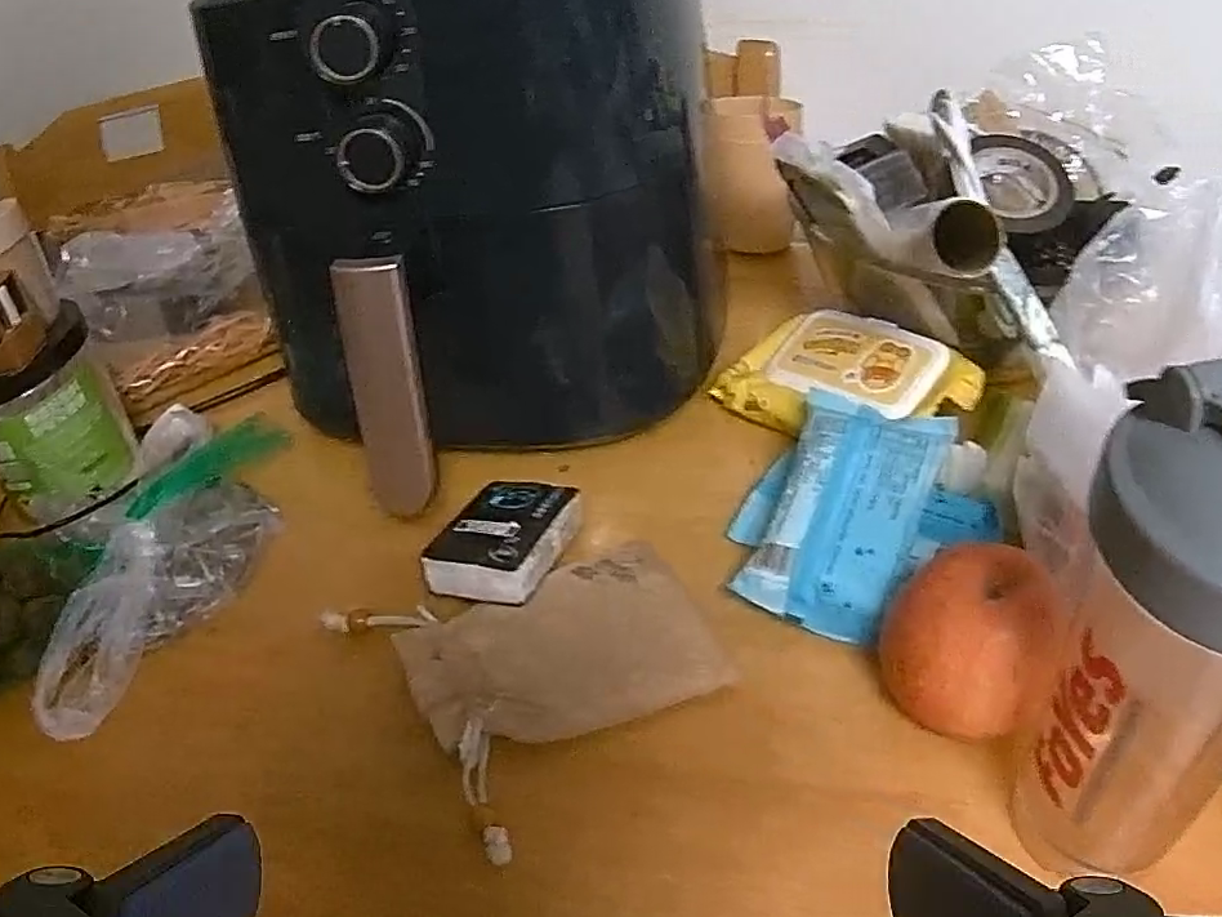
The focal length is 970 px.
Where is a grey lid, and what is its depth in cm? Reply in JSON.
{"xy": [1185, 626], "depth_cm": 20.6}
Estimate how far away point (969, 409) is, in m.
0.46
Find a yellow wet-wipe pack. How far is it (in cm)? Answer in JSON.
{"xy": [856, 360], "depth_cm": 47.4}
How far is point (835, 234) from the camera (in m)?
0.46
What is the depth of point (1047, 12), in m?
0.56
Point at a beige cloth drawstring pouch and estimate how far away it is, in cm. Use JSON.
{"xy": [560, 664], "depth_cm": 39.5}
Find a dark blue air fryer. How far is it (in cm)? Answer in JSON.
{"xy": [462, 172], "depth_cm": 38.9}
